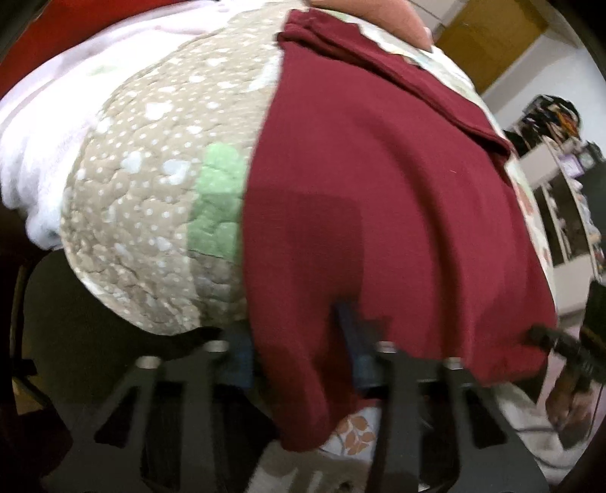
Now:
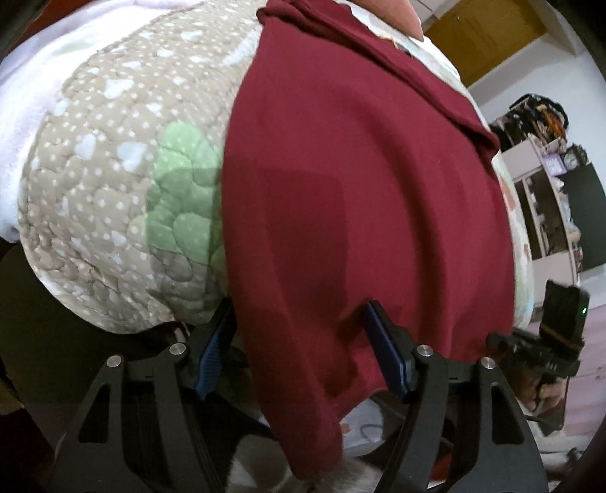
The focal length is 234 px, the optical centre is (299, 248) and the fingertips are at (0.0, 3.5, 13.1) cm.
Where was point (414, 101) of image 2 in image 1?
[426, 115]
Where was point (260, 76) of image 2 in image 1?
[285, 101]
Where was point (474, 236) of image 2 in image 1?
[493, 241]
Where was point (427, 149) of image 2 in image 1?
[441, 161]
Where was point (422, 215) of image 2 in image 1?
[438, 226]
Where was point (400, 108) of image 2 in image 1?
[415, 122]
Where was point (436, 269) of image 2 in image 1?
[454, 276]
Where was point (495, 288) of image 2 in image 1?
[517, 292]
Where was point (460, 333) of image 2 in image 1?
[484, 336]
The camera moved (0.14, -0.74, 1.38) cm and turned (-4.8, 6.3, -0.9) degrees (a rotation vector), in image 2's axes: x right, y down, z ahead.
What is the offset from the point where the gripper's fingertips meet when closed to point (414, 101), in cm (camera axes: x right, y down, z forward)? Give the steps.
Same point in image 1: (426, 115)
Lens distortion: too large to triangulate
Depth ~ 18.9 cm
Right of the camera ~ 12.1 cm
Down from the camera ~ -15.4 cm
From the fingertips = (right, down, depth) - fingertips = (12.1, -15.4, 18.9) - (0.0, 3.5, 13.1) = (12.1, -18.9, 5.8) cm
Is that point where the fingertips would close? no
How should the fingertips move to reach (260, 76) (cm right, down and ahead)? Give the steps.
Same point in image 1: (285, 101)
Lens distortion: too large to triangulate
Depth ~ 12.0 cm
Right of the camera ~ -2.5 cm
Down from the camera ~ -11.1 cm
From the fingertips = (right, down, depth) - fingertips = (-2.5, -11.1, 12.0) - (0.0, 3.5, 13.1) = (-2.5, -14.6, -1.1) cm
Is that point where the fingertips would close? no
